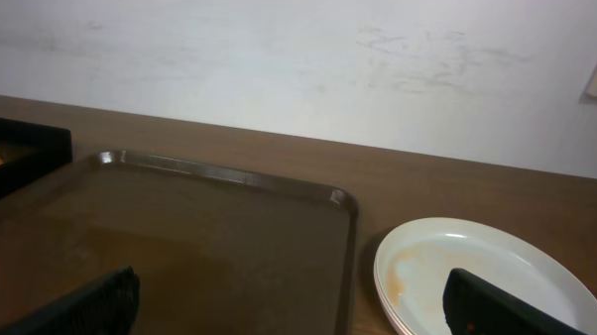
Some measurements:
| depth at the spot at pixel (212,71) | 61.4 centimetres. |
| true distance the spot at pixel (177,315) to the spot at pixel (337,139) | 43.6 centimetres. |
| depth to the spot at pixel (567,290) | 30.7 centimetres. |
